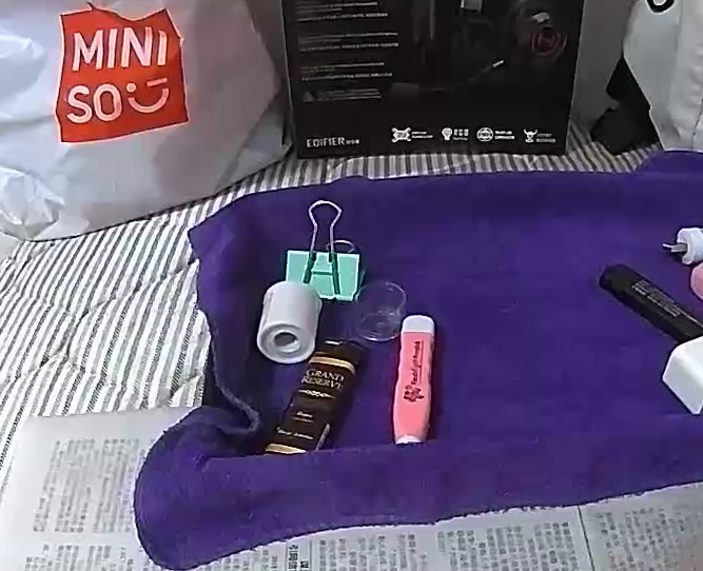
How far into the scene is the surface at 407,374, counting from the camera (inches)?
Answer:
About 11.6 in.
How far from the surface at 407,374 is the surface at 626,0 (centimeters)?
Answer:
About 39.6 cm.
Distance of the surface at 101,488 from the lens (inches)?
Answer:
About 10.9 in.
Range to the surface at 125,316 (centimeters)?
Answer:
About 38.1 cm.
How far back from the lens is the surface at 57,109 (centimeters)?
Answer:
About 38.8 cm.
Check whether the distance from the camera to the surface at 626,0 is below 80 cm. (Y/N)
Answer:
Y.
